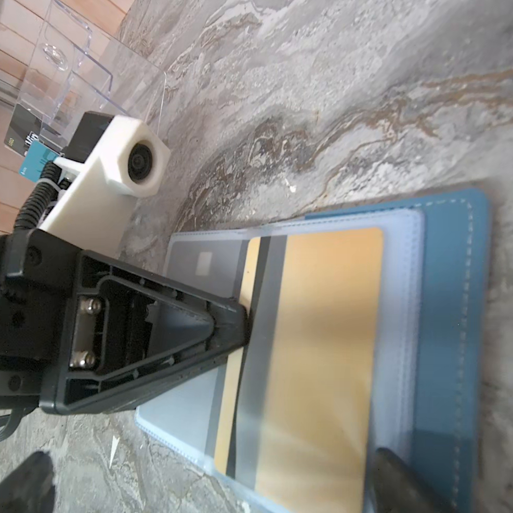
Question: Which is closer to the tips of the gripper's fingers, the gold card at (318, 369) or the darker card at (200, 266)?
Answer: The gold card

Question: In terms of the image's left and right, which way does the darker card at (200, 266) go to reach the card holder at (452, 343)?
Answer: Right

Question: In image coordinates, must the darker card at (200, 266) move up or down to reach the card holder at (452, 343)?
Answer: Down

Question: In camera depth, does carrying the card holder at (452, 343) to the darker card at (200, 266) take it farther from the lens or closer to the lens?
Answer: Farther

